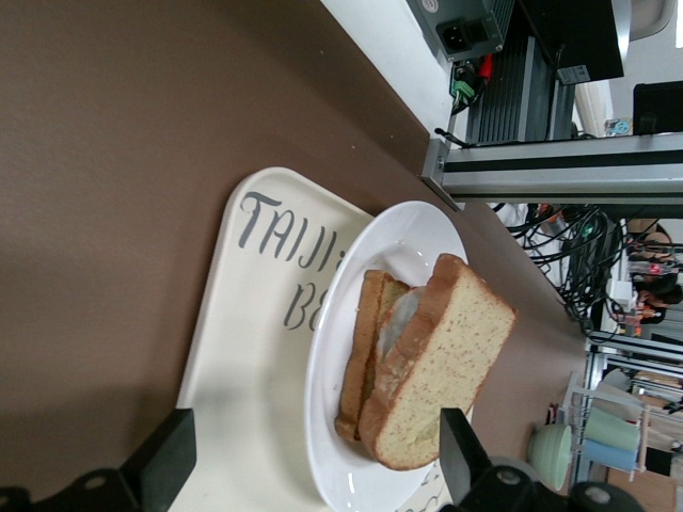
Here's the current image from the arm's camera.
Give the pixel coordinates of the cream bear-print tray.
(252,320)

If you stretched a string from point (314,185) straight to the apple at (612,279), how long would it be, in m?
I can't spot any apple.

